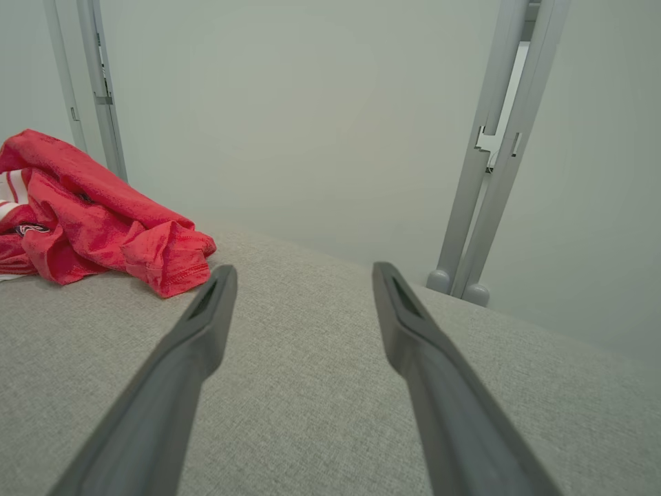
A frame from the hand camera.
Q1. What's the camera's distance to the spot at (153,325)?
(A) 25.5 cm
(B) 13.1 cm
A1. A

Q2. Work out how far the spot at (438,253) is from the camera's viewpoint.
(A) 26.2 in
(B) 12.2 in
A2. A

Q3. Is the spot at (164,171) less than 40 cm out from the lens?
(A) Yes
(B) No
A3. B

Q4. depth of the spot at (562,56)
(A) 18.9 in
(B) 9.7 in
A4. A

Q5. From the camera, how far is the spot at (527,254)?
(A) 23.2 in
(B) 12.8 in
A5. A

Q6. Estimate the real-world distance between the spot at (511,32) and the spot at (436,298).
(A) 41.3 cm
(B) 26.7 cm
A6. A

